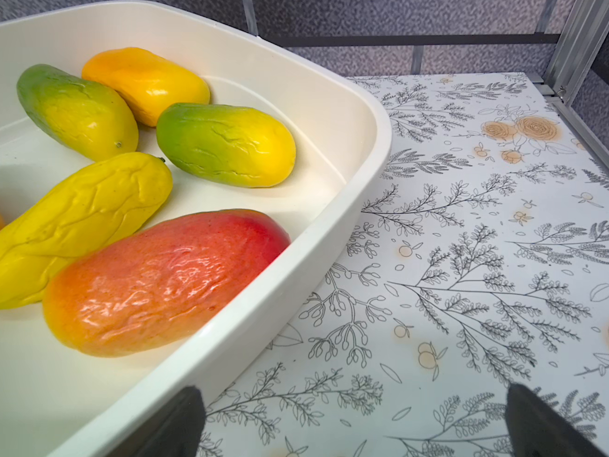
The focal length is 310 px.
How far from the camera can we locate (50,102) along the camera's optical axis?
0.924 ft

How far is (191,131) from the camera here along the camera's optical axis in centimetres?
25.1

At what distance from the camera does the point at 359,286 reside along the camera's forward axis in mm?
199

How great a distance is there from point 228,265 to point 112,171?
120mm

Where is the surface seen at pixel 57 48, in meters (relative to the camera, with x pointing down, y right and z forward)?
(-0.162, -0.233, 0.337)

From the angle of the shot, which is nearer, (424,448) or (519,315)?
(424,448)

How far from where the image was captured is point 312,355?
0.579 ft

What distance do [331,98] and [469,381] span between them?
0.180m

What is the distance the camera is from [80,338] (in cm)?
16.4

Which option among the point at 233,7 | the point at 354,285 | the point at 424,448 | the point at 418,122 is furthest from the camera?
the point at 233,7

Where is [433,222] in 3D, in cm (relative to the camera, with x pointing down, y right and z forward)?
(-0.4, 9.8, 22.4)

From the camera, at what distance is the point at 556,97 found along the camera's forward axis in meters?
0.346

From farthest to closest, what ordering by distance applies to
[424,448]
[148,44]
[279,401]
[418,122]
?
[148,44]
[418,122]
[279,401]
[424,448]

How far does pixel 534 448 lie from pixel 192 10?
0.483m

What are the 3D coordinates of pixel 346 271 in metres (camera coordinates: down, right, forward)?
(0.027, 0.029, 0.208)

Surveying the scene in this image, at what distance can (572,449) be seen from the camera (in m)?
0.061

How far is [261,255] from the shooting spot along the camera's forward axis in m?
0.170

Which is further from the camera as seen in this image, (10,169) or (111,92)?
(10,169)

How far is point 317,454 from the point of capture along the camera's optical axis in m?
0.148

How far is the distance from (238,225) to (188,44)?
0.760ft

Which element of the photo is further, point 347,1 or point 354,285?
point 347,1

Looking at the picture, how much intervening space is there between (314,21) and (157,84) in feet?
0.693

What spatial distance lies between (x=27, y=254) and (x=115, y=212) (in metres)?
0.046
